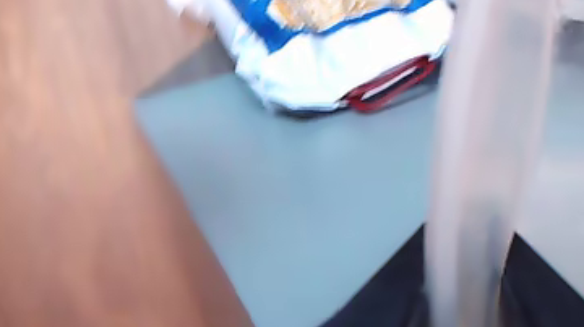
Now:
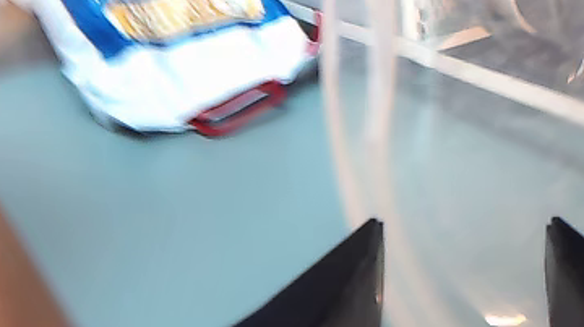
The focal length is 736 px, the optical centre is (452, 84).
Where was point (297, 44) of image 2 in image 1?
[445, 23]
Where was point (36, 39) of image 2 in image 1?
[215, 49]
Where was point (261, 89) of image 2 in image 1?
[412, 67]
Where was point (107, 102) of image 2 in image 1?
[270, 87]
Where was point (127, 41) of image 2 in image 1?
[287, 32]
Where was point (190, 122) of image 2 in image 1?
[343, 98]
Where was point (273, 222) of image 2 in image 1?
[422, 172]
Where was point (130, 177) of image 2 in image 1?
[291, 150]
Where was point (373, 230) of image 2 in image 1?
on the gripper
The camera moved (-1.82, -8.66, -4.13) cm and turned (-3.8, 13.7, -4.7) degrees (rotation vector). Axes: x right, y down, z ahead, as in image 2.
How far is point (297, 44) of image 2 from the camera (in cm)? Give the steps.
Same point in image 1: (445, 23)
Lens distortion: small
Corrected for the turn = (445, 23) rotated by (3.8, -13.7, 4.7) degrees = (272, -37)
Shift in y = -37 - 44 = -81 px
Pixels from centre = -37 - 84 = -121 px
Depth = (focal length * move down - pixels from centre * move ahead) / shift = (736 * (-8.66) - (-121) * (-4.13)) / (-81) = (-6373.76 - 499.73) / (-81) = -6873.49 / (-81) = 84.9 cm
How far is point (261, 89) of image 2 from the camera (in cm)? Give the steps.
Same point in image 1: (412, 67)
Lens distortion: small
Corrected for the turn = (412, 67) rotated by (3.8, -13.7, 4.7) degrees = (233, 5)
Shift in y = 5 - 89 = -84 px
Pixels from centre = 5 - 84 = -79 px
Depth = (focal length * move down - pixels from centre * move ahead) / shift = (736 * (-8.66) - (-79) * (-4.13)) / (-84) = (-6373.76 - 326.27) / (-84) = -6700.03 / (-84) = 79.8 cm
